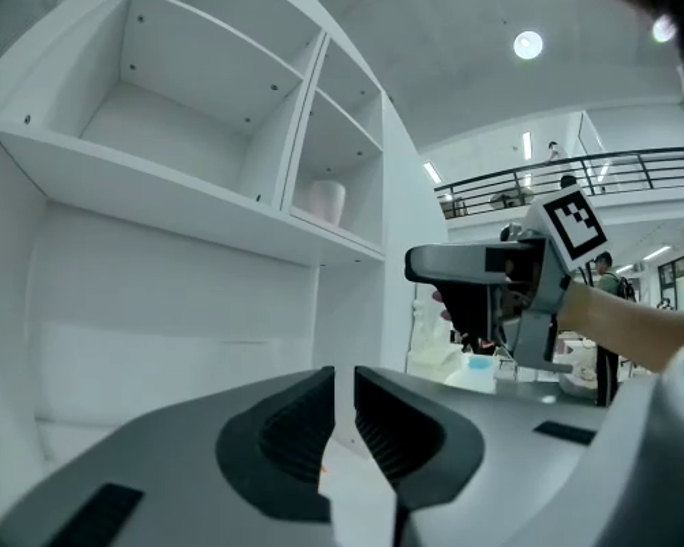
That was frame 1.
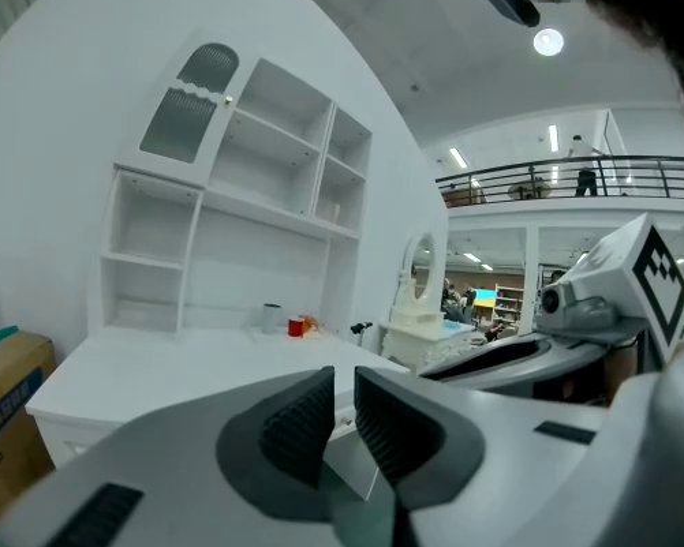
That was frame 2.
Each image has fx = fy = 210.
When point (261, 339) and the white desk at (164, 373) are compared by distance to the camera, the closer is the white desk at (164, 373).
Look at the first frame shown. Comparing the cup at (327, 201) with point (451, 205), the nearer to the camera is the cup at (327, 201).
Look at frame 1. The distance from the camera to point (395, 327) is 1.02 meters.
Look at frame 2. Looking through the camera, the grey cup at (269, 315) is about 0.82 meters away.
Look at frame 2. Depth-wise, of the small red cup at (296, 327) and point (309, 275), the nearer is the small red cup at (296, 327).
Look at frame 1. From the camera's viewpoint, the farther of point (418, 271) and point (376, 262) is point (376, 262).
